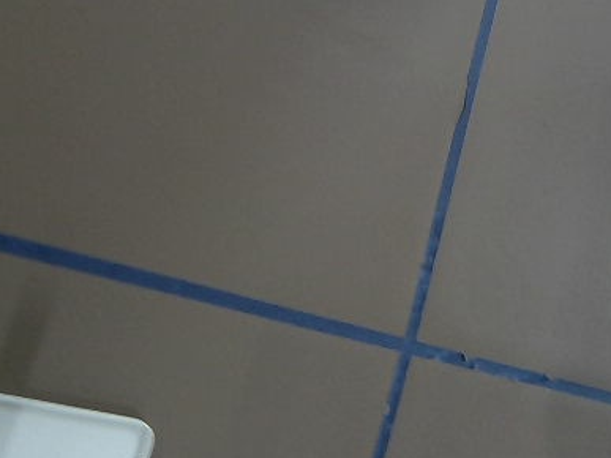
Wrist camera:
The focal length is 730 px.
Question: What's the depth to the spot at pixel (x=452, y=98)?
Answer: Approximately 517 mm.

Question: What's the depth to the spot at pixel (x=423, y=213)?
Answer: Approximately 507 mm.

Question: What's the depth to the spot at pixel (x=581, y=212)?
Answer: Approximately 570 mm.

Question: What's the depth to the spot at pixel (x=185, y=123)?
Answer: Approximately 434 mm.

